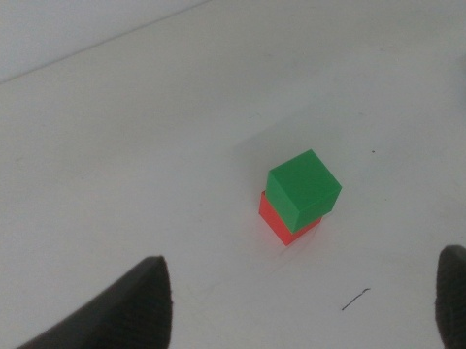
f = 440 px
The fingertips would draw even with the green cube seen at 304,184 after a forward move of 284 millimetres.
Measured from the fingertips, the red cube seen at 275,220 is 362 millimetres away.
